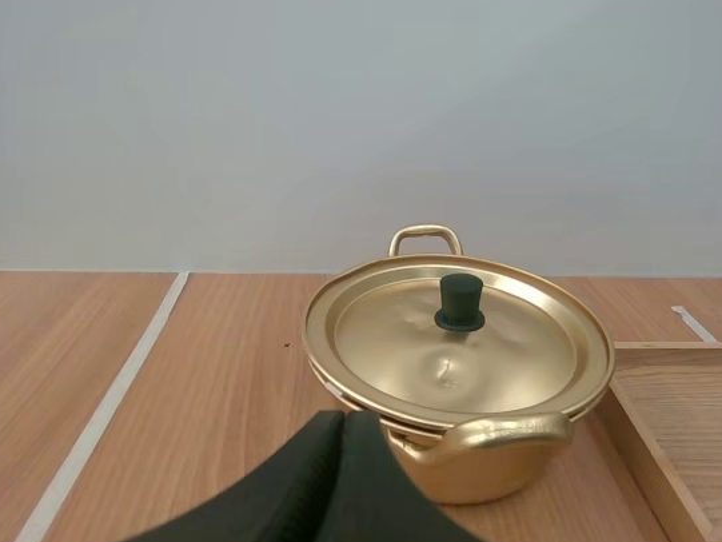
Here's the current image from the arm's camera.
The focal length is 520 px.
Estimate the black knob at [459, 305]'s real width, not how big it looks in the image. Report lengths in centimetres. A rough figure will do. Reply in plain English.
Around 2 centimeters, I'd say.

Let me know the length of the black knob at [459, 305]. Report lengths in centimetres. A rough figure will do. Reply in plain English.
3 centimeters or so.

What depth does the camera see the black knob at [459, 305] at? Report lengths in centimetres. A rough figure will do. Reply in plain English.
I'd say 27 centimeters.

